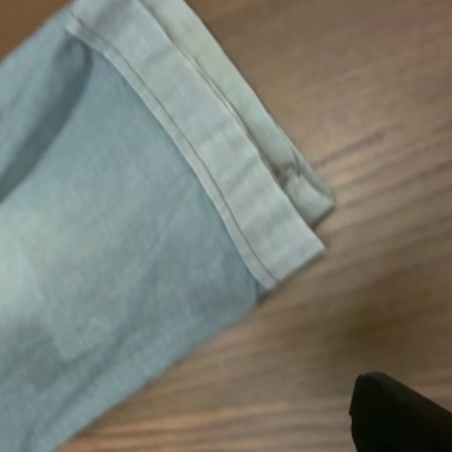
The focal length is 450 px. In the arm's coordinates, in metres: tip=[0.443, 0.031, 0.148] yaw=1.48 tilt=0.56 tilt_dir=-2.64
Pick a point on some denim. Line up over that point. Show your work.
Denim: at (79, 223)
Where the gripper would land: (266, 301)
Error right in the image ≈ -0.115 m
Error up in the image ≈ 0.043 m
Image right, in the arm's axes = (cos(yaw), sin(yaw)) = (cos(1.48), sin(1.48)) = (0.091, 0.996)
Image up, in the arm's axes = (-sin(yaw), cos(yaw)) = (-0.996, 0.091)
Move = error right × image right + error up × image up = -0.115 × (0.091, 0.996) + 0.043 × (-0.996, 0.091) = (-0.053, -0.111) m
Target = tip + move = (0.443, 0.031) + (-0.053, -0.111) = (0.390, -0.080) m
Length of the move = √((-0.053)² + (-0.111)²) = 0.123 m
Lined up to begin with (within 0.02 m)? 0.123 ≥ 0.02, so no
